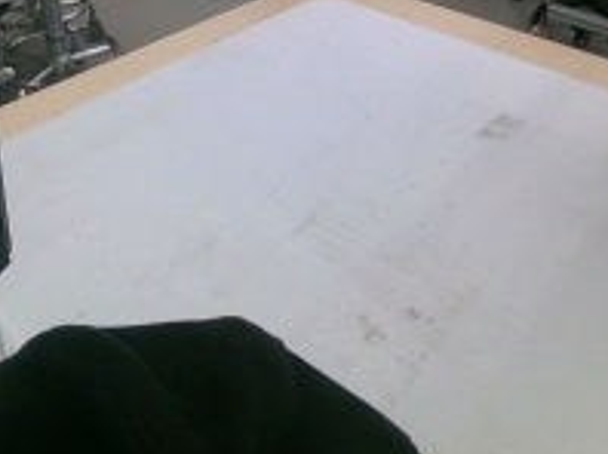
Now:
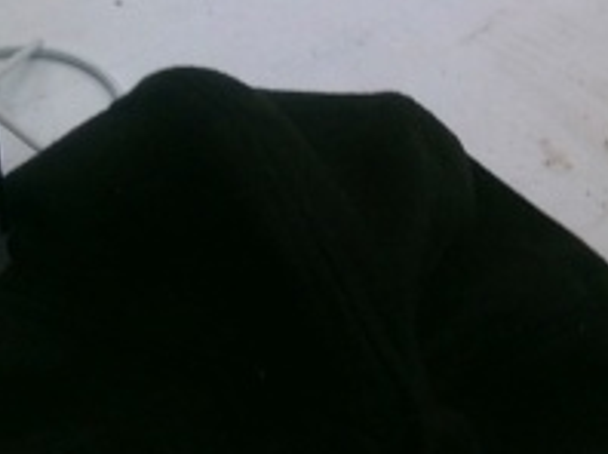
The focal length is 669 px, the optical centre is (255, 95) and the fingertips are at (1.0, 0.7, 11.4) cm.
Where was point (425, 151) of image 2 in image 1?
[254, 377]
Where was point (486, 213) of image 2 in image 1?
[307, 408]
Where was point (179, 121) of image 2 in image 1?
[65, 390]
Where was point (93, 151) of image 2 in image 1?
out of view
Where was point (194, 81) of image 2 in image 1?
[69, 341]
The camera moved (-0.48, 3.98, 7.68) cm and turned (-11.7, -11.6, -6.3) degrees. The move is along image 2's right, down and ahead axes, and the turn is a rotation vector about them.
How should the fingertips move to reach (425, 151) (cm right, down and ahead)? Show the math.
In image 1: (254, 377)
Lens distortion: small
Corrected for the turn = (254, 377) rotated by (11.7, 11.6, 6.3) degrees = (365, 235)
Shift in y = 235 - 151 = 84 px
Pixels from centre = 235 - 95 = 140 px
Depth = (focal length * move down - pixels from centre * move ahead) / shift = (669 * 3.98 - 140 * 7.68) / 84 = (2662.62 - 1075.2) / 84 = 1587.42 / 84 = 18.9 cm
Right of the camera = (x - centre x) * depth / focal length = (425 - 255) * 18.9 / 669 = 4.8 cm
Down from the camera = (y - centre y) * depth / focal length = (151 - 95) * 18.9 / 669 = 1.6 cm
From the fingertips = (right, down, depth) - fingertips = (4.8, 1.6, 18.9) - (1.0, 0.7, 11.4) = (3.8, 0.9, 7.5) cm
Would closing now pinch that exact spot? no
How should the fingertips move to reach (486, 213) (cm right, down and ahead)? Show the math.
In image 1: (307, 408)
Lens distortion: small
Corrected for the turn = (307, 408) rotated by (11.7, 11.6, 6.3) degrees = (412, 272)
Shift in x = 412 - 486 = -74 px
Pixels from centre = 412 - 255 = 157 px
Depth = (focal length * move right - pixels from centre * move ahead) / shift = (669 * (-0.48) - 157 * 7.68) / (-74) = (-321.12 - 1205.76) / (-74) = -1526.88 / (-74) = 20.6 cm
Right of the camera = (x - centre x) * depth / focal length = (486 - 255) * 20.6 / 669 = 7.1 cm
Down from the camera = (y - centre y) * depth / focal length = (213 - 95) * 20.6 / 669 = 3.6 cm
From the fingertips = (right, down, depth) - fingertips = (7.1, 3.6, 20.6) - (1.0, 0.7, 11.4) = (6.1, 2.9, 9.2) cm
Would closing now pinch that exact spot? no
